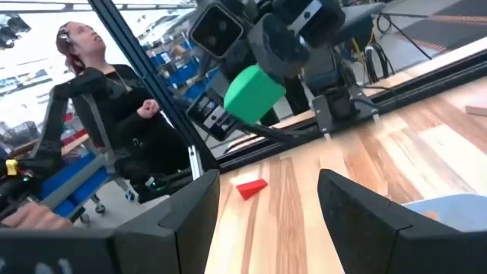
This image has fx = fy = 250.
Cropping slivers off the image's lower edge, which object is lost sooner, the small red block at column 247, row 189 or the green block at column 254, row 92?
the small red block
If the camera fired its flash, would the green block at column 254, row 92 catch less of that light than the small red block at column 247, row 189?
no
